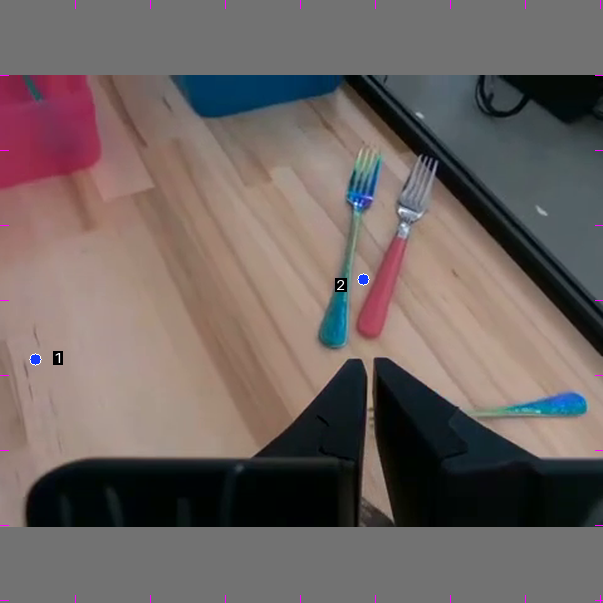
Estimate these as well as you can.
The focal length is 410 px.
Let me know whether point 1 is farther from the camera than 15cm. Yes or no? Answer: yes
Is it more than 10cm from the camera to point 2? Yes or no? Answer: yes
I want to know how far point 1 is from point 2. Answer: 23.1cm
